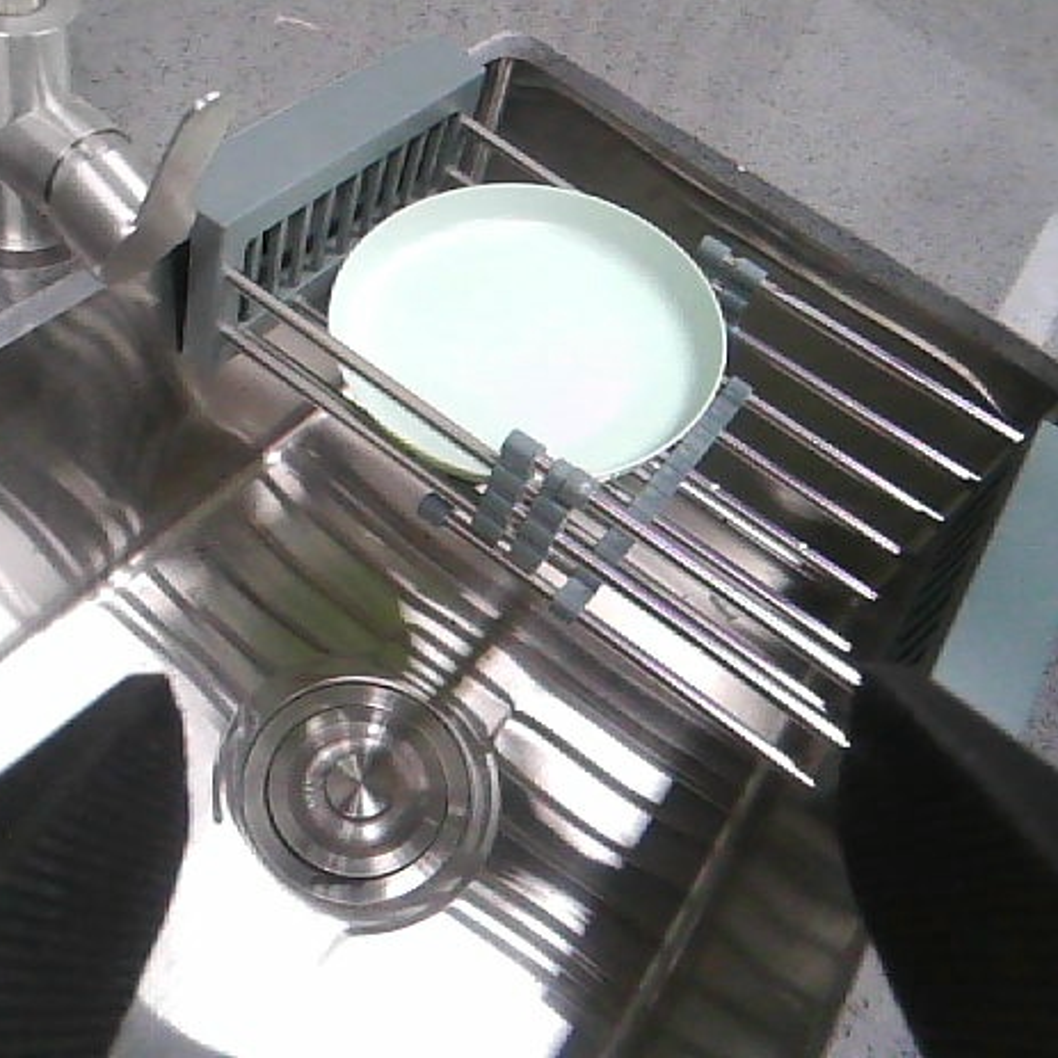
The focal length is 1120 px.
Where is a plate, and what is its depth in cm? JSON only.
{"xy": [540, 314], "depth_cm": 55.3}
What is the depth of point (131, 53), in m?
0.512
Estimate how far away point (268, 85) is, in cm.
52.6
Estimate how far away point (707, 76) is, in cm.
64.1
